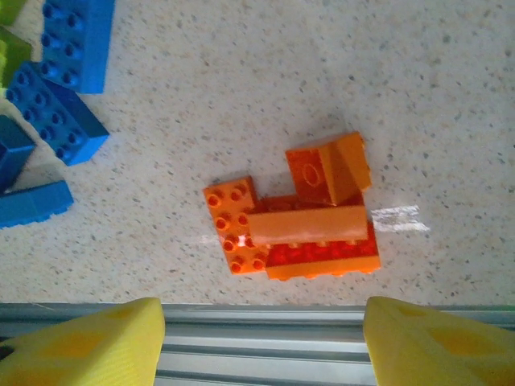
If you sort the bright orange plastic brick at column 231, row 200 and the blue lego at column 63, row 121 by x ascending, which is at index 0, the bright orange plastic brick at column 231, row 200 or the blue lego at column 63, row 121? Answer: The blue lego.
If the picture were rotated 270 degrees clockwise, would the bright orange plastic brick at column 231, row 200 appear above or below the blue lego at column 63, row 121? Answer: Above.
